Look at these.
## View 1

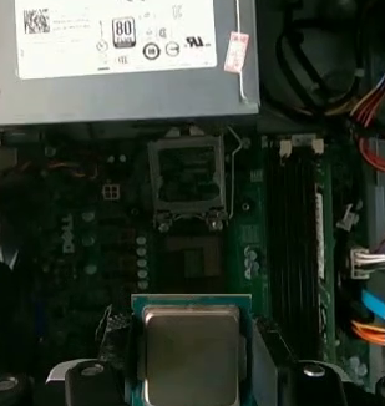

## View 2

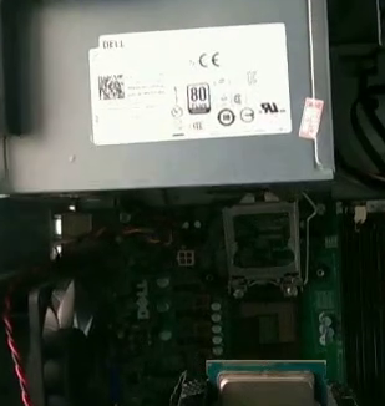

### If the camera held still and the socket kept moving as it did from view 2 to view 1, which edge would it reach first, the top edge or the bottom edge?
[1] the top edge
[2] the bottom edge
1

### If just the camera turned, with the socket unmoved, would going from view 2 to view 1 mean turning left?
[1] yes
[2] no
2

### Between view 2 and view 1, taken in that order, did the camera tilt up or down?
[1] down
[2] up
1

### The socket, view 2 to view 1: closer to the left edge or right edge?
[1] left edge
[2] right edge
1

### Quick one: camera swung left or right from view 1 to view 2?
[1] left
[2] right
1

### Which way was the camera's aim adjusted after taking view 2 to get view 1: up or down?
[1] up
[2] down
2

